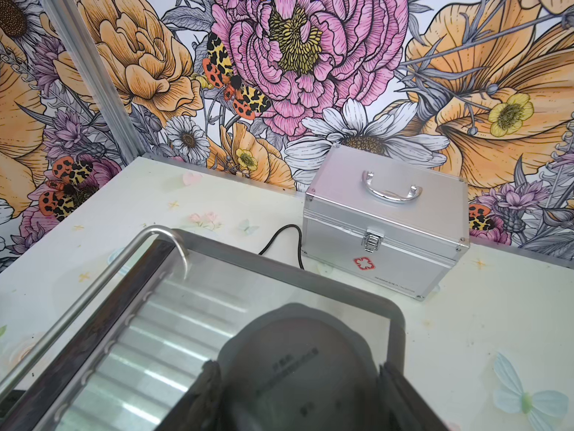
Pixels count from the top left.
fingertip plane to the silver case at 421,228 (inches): 11
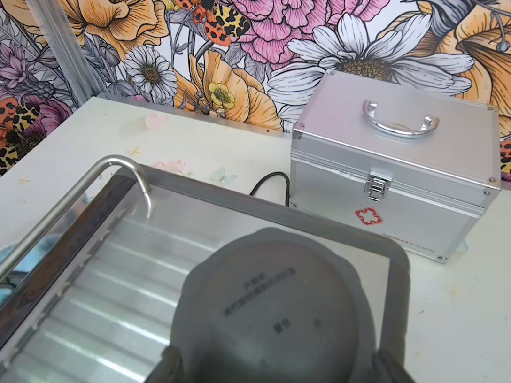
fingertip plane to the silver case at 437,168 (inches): 11
